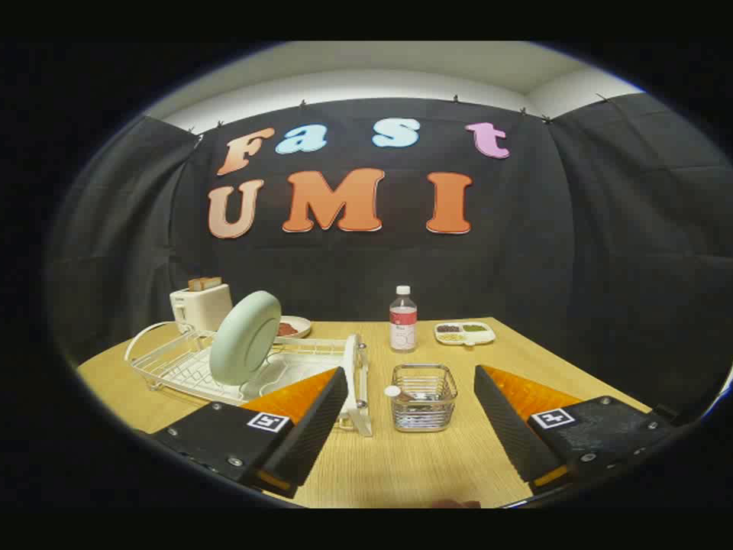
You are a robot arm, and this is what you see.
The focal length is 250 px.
> When you look at this photo, can you tell me which of the two, the spot at pixel [544, 323] or the spot at pixel [592, 385], is positioned farther away from the camera that took it? Tell me briefly.
That would be the spot at pixel [544, 323].
> When you look at this photo, can you tell me which of the two, the spot at pixel [250, 257] or the spot at pixel [192, 313], is positioned farther away from the camera that took it? Tell me briefly.
That would be the spot at pixel [250, 257].
> When you look at this photo, can you tell me which of the two, the spot at pixel [596, 224] or the spot at pixel [217, 273], is positioned farther away from the camera that took it? Tell me briefly.
That would be the spot at pixel [217, 273].
> Can you estimate how far the spot at pixel [250, 257] is from the spot at pixel [363, 296]? No need to be exact. Tell me briefly.
Straight line: 18 inches.
